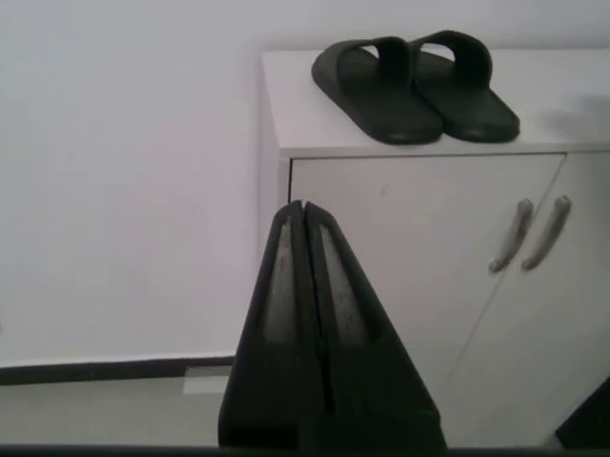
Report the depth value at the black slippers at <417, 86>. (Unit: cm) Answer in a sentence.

In this image, the depth of the black slippers at <417, 86> is roughly 32.0 cm.

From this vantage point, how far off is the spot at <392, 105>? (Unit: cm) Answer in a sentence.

The depth of the spot at <392, 105> is 28.7 cm.

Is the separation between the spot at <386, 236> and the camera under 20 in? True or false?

True

